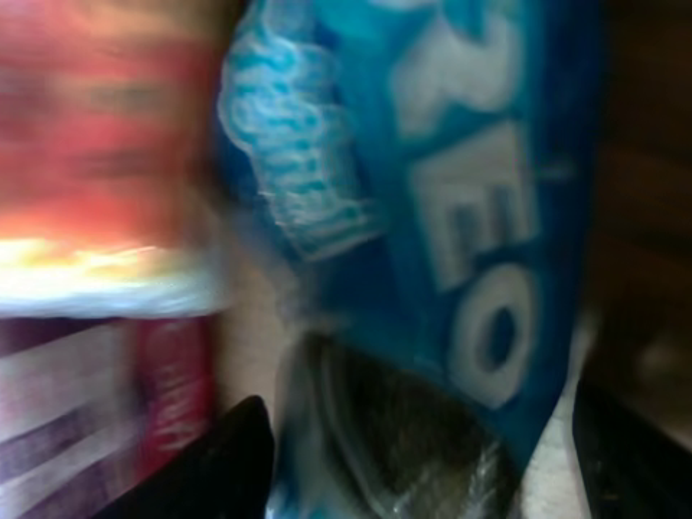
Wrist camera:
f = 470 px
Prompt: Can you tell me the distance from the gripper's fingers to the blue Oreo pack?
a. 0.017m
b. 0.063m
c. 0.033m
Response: b

